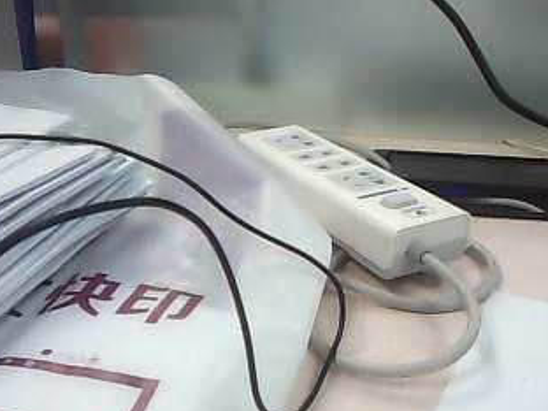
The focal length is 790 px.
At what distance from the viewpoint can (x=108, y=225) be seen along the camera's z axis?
43.6 centimetres

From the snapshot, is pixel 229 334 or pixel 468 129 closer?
pixel 229 334

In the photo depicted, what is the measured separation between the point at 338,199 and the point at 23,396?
8.46 inches

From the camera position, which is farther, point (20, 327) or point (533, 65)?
point (533, 65)

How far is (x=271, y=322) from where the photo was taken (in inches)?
14.65

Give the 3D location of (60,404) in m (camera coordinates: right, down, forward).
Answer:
(-0.084, 0.079, 0.323)

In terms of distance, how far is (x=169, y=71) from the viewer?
69.4cm

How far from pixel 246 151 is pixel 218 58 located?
22.9 cm

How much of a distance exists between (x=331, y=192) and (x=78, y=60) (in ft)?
0.972

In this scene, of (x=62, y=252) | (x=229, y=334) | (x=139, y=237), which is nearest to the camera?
(x=229, y=334)

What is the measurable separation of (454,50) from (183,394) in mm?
418

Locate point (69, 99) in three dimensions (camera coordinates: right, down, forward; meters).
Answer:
(-0.126, -0.066, 0.512)

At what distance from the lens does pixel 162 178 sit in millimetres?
473

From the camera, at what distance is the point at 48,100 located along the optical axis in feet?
1.671

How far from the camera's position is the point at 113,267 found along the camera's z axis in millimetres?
413

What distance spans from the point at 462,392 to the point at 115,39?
0.448 meters

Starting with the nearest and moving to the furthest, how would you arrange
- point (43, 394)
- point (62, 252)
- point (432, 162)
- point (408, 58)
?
point (43, 394) < point (62, 252) < point (432, 162) < point (408, 58)

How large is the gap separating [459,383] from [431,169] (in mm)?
247

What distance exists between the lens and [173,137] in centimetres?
49.3

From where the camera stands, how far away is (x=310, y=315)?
1.239 ft

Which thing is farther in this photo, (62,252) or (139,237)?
(139,237)

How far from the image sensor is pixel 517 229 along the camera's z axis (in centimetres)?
52.2

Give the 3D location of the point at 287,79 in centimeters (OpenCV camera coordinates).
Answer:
(1.1, -10.6, 68.1)
